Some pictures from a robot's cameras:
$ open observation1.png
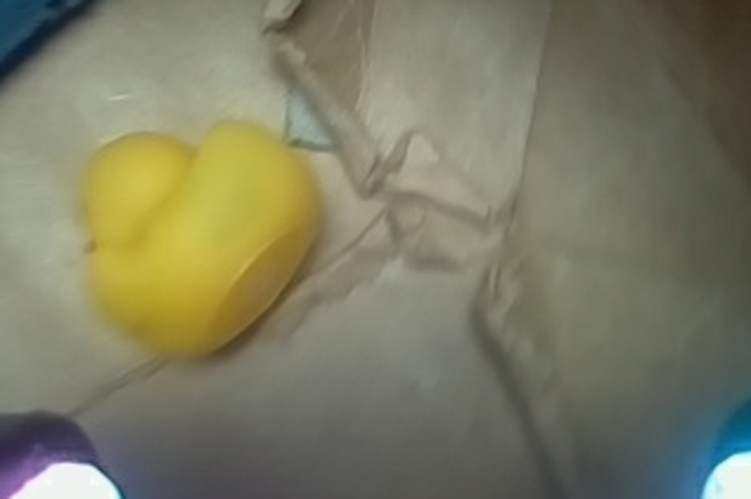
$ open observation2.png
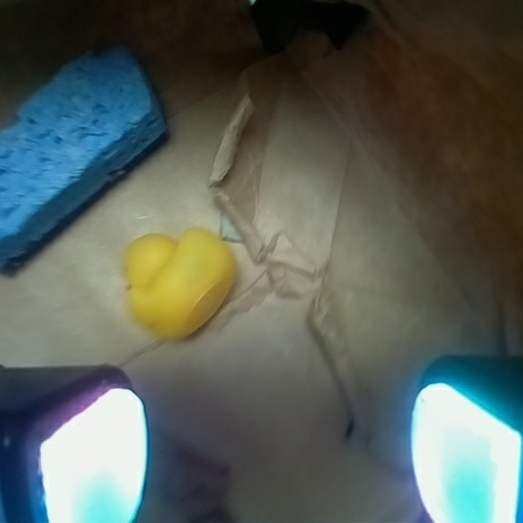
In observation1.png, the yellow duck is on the left.
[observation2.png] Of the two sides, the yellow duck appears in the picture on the left.
